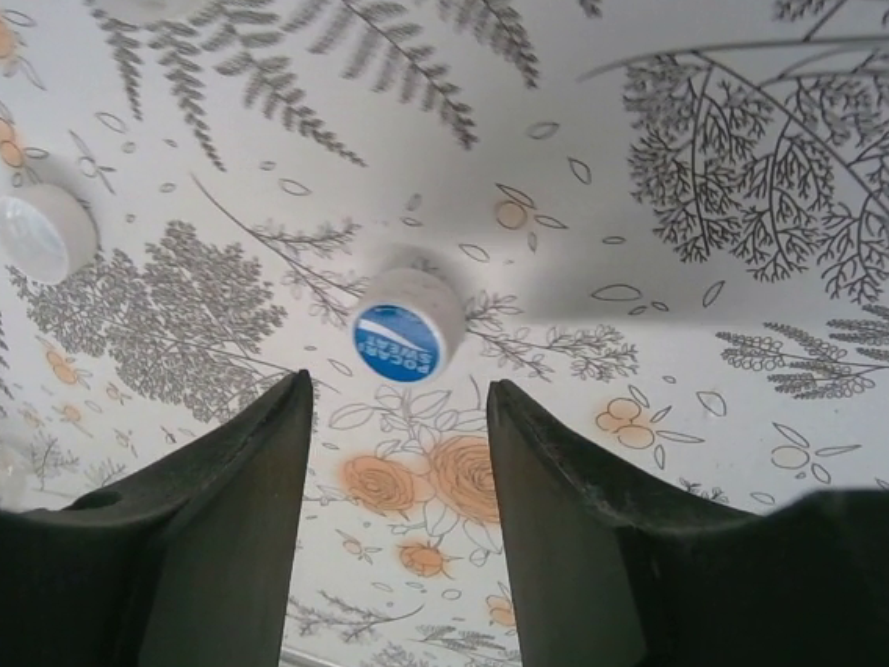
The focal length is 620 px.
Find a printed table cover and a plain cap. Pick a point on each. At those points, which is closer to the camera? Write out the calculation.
Printed table cover: at (716, 171), depth ≈ 12.7 cm
Plain cap: at (39, 235), depth ≈ 19.8 cm
Comparison: 12.7 < 19.8
Answer: printed table cover
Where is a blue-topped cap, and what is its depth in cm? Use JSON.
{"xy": [406, 332], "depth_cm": 15.9}
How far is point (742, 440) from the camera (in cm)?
15.7
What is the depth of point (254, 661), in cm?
9.5
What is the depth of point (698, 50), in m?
0.117
